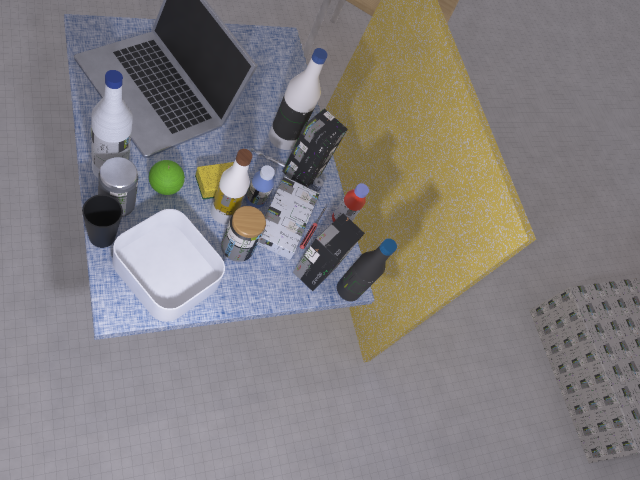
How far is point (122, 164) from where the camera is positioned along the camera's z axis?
1218 millimetres

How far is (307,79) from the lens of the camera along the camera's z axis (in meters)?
1.33

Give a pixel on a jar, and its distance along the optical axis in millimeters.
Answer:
(119, 182), 1199 millimeters

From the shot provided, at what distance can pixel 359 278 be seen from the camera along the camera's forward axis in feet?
4.23

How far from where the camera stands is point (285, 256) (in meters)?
1.38

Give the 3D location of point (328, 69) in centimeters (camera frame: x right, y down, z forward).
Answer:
(3.5, -71.0, 254.9)

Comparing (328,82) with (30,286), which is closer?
(30,286)

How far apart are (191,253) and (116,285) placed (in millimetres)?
168

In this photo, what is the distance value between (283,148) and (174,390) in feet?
2.58

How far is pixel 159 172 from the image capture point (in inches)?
51.39

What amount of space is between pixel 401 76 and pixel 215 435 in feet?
3.72

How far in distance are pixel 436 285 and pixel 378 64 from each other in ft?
2.18

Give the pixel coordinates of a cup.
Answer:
(102, 216)

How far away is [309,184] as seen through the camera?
1.49 metres

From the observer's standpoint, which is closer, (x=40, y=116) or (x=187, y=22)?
(x=187, y=22)

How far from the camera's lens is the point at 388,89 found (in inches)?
67.73

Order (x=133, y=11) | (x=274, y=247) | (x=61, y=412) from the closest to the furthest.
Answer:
1. (x=274, y=247)
2. (x=61, y=412)
3. (x=133, y=11)

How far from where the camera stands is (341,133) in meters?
1.35

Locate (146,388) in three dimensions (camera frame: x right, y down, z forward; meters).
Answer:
(-0.497, 0.425, 1.753)
